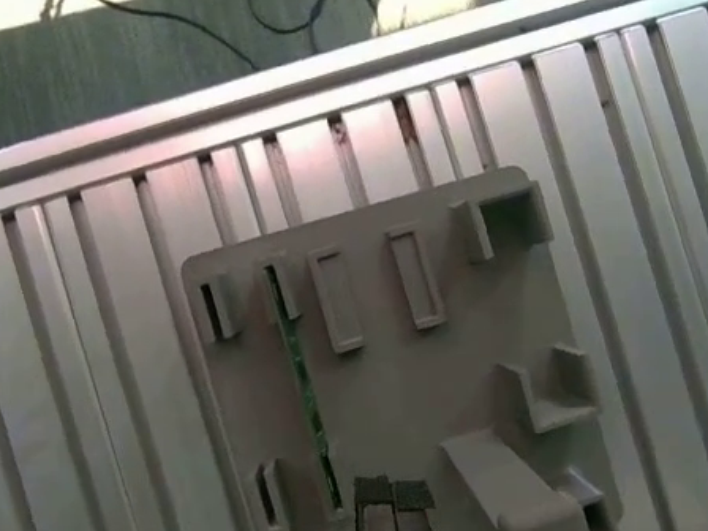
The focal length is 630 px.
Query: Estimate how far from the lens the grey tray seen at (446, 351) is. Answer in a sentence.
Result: The grey tray seen at (446, 351) lies at roughly 35.8 cm from the camera.
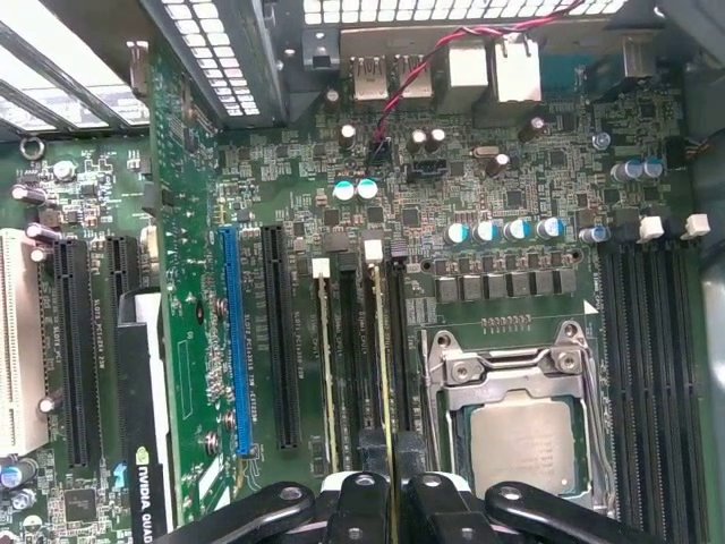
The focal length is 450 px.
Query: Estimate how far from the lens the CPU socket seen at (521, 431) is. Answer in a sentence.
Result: The CPU socket seen at (521, 431) lies at roughly 18.6 cm from the camera.
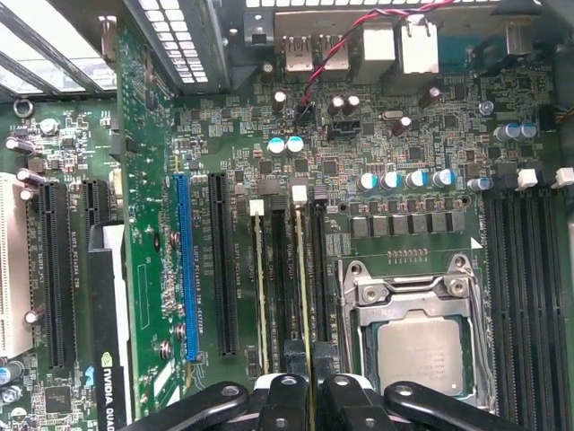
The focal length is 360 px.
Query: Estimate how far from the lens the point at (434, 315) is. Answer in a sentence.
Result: The point at (434, 315) lies at roughly 18.1 cm from the camera.
